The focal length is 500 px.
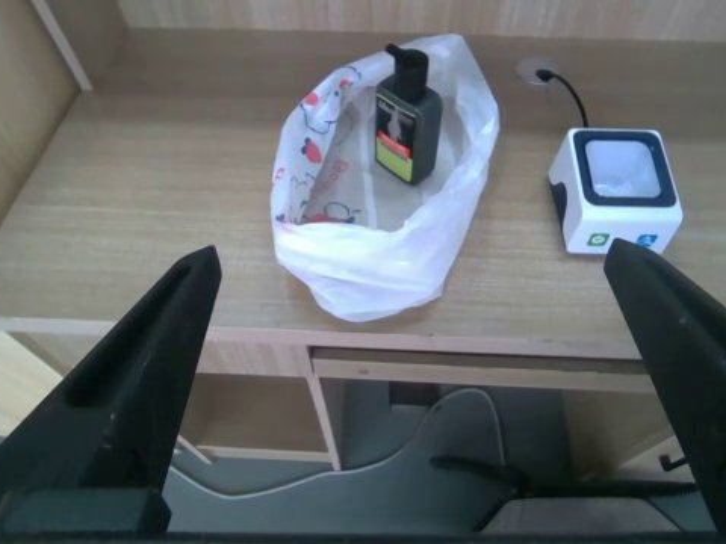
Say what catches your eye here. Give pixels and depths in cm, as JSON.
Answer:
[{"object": "shopping bag", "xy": [368, 268], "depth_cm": 40.5}]

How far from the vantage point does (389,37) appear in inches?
27.79

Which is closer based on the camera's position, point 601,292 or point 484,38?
point 601,292

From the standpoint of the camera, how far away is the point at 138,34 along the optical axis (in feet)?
2.328

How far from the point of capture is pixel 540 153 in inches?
22.77

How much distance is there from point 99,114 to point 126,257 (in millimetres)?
233

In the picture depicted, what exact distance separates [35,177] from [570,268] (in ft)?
1.875

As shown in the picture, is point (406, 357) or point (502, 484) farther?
point (502, 484)

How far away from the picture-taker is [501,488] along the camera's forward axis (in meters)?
1.033

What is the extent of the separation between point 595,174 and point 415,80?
19.0 centimetres

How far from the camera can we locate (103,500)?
65 mm

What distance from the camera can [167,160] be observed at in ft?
1.857

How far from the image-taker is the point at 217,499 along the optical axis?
102.2cm

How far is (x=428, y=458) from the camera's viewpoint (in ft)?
3.499

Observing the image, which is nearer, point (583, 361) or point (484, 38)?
point (583, 361)

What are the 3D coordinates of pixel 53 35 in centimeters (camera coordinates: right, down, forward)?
(-35.2, -26.9, 57.6)

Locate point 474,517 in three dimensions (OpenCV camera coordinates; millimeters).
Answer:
(223, 495, 1003)

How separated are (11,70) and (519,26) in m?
0.621
